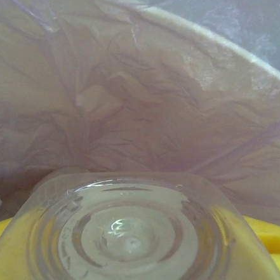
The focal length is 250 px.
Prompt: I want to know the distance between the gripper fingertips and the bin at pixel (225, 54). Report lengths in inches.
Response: 2.6 inches.

